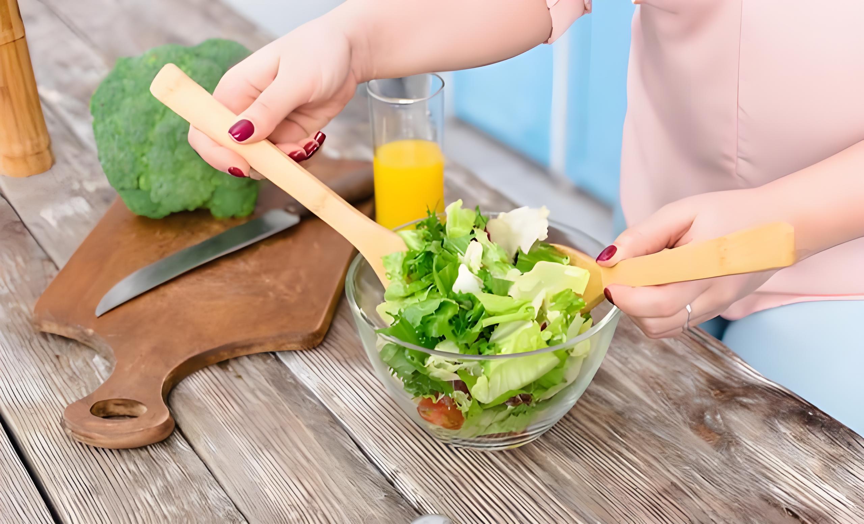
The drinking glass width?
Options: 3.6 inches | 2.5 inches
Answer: 2.5 inches
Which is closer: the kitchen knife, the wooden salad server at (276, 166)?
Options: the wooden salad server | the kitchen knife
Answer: the wooden salad server
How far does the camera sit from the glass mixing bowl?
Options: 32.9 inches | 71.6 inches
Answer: 32.9 inches
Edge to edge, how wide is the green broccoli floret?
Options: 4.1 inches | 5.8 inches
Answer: 5.8 inches
